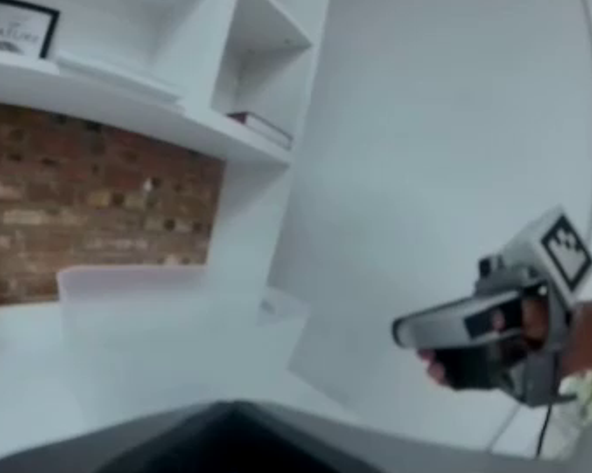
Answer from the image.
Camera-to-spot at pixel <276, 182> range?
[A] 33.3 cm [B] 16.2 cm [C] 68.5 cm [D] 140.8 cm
[C] 68.5 cm
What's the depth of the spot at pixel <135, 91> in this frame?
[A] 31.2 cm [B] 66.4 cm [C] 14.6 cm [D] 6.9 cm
[A] 31.2 cm
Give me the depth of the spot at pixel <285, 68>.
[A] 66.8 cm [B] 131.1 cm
[A] 66.8 cm
